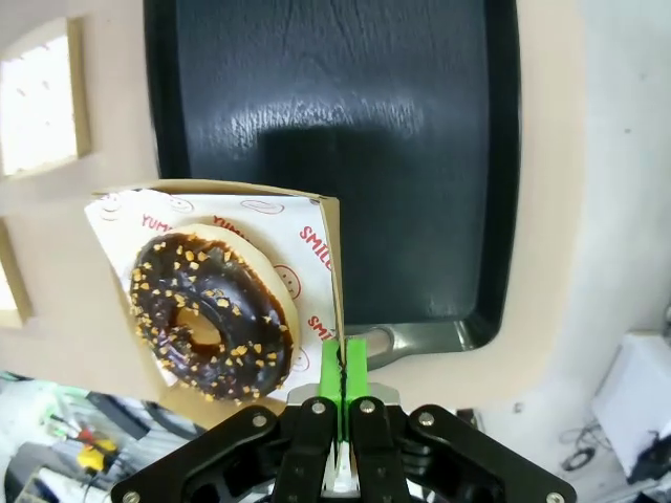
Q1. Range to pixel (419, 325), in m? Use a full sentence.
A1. Measured from the camera, pixel (419, 325) is 0.354 meters away.

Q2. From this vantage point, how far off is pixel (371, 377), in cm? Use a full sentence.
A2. Looking through the camera, pixel (371, 377) is about 38.7 centimeters away.

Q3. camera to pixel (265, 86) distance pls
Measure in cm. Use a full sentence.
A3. The depth of pixel (265, 86) is 27.5 centimeters.

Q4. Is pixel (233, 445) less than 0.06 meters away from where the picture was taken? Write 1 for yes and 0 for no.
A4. 0

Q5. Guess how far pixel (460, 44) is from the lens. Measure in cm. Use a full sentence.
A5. The distance from the camera to pixel (460, 44) is 25.2 centimeters.

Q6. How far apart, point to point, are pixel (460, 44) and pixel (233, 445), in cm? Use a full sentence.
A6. Between pixel (460, 44) and pixel (233, 445), the distance is 29.8 centimeters.

